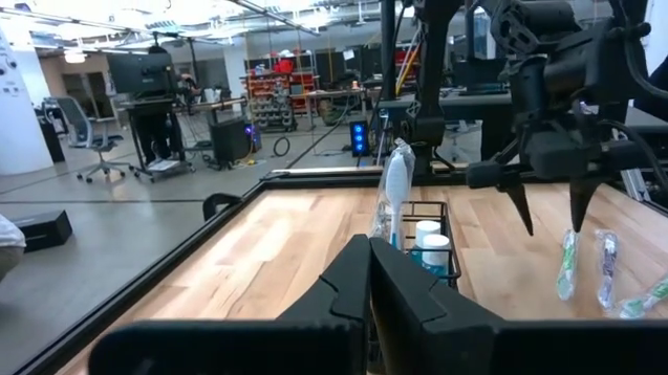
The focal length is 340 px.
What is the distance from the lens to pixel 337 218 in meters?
0.680

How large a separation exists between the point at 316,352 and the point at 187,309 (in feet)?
1.593

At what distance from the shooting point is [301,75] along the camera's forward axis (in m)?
4.749

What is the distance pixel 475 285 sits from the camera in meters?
0.448

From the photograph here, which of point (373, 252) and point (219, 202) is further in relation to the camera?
point (219, 202)

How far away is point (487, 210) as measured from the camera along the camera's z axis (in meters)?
0.657

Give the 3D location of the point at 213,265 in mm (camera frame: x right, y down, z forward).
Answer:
(-196, 127, 552)

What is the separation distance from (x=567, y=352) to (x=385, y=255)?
0.183ft

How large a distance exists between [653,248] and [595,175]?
21.2cm

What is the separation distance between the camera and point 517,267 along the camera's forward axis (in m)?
0.472

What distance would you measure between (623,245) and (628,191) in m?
0.221

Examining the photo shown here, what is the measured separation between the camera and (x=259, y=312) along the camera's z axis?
1.408 feet

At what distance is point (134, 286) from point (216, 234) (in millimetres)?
198

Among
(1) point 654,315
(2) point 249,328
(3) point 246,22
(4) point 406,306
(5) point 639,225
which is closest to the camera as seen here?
(2) point 249,328

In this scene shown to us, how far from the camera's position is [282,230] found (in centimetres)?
65.0

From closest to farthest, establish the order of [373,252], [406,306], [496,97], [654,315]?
[406,306]
[373,252]
[654,315]
[496,97]

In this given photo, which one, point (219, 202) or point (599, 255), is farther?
point (219, 202)

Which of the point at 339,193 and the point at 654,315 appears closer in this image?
the point at 654,315

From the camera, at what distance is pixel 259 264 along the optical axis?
543 mm

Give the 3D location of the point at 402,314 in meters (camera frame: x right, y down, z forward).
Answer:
(0.014, 0.026, 0.069)

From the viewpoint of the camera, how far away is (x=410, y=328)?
0.065 metres

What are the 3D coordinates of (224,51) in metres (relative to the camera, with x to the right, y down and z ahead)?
(-1.565, -1.951, 4.891)

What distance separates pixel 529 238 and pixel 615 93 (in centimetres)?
27.9
